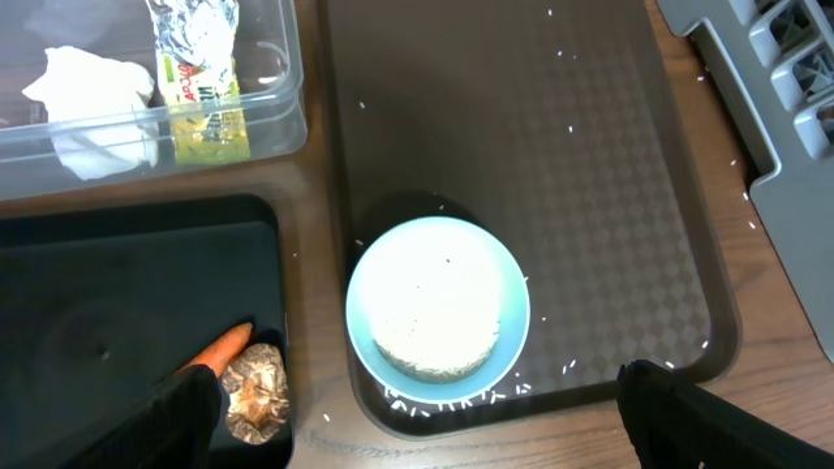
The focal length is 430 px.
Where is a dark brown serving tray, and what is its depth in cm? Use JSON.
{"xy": [504, 125], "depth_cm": 35.8}
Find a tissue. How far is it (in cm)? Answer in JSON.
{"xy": [91, 86], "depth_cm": 31.4}
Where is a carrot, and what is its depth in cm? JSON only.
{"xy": [227, 347], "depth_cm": 28.1}
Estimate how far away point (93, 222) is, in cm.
31.0
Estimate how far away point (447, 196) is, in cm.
33.9
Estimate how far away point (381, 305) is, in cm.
30.6
